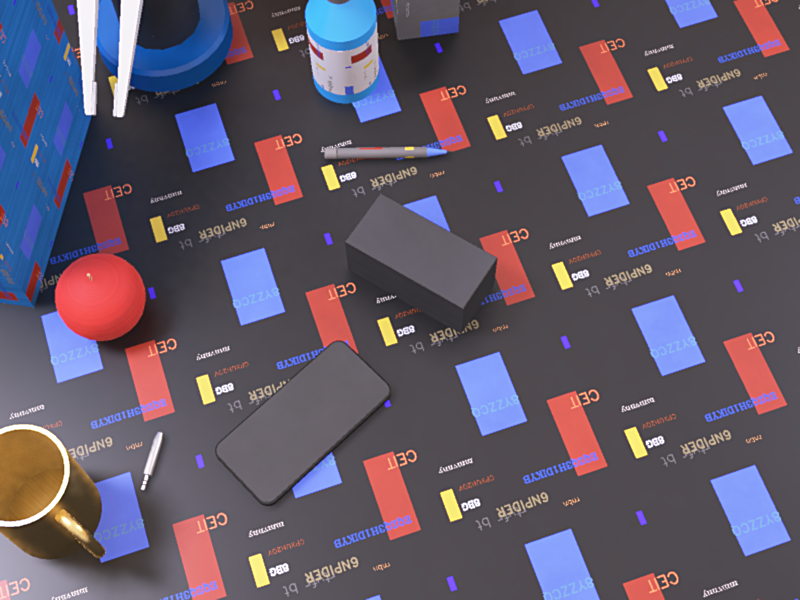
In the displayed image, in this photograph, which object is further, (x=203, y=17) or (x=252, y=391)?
(x=203, y=17)

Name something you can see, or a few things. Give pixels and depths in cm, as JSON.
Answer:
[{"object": "plug", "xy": [152, 458], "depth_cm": 109.1}, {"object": "phone", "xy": [302, 422], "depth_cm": 110.2}]

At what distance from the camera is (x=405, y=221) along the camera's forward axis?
1.129 m

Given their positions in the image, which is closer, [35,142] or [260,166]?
[35,142]

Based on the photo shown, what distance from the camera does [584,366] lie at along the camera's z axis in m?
1.130

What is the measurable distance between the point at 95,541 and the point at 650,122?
25.98 inches

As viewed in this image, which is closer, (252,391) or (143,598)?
(143,598)

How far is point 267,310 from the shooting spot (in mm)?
1157

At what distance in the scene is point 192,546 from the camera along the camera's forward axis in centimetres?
106.6

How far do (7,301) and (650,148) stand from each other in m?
0.631

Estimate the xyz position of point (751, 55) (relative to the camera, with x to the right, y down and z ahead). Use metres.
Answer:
(0.357, -0.248, 1.269)

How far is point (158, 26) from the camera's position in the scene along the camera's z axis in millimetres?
1206

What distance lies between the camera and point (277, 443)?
3.591ft

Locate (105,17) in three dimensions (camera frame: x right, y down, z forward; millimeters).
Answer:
(-296, -284, 1256)

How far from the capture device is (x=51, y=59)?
1.123 metres

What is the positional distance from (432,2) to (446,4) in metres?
0.015

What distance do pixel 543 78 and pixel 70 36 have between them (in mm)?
488

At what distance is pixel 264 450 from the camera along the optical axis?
109.2 cm
